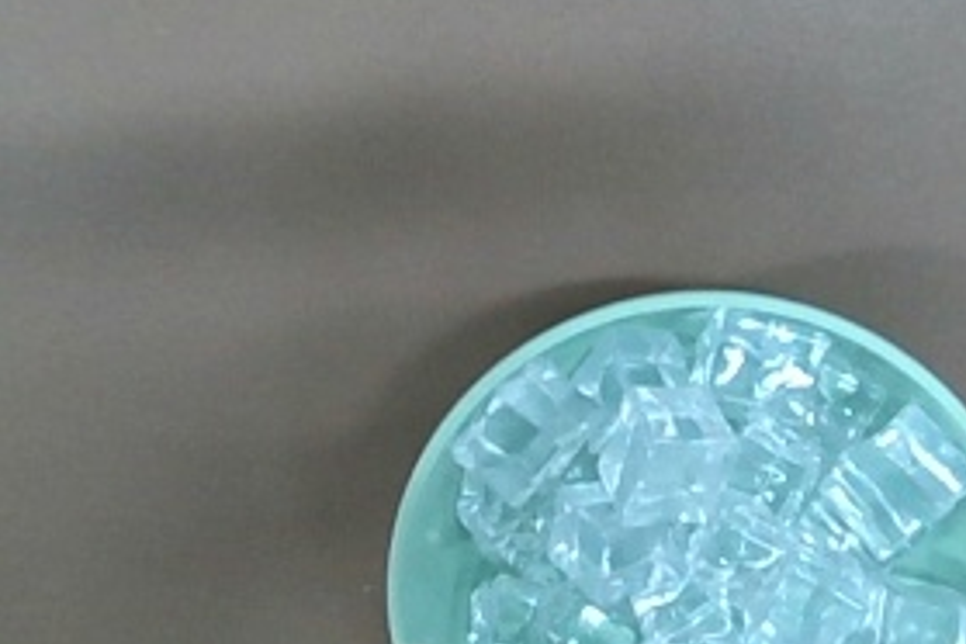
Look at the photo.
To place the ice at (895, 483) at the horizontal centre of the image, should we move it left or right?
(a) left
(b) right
(a) left
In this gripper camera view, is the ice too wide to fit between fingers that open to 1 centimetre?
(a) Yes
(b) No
(a) Yes
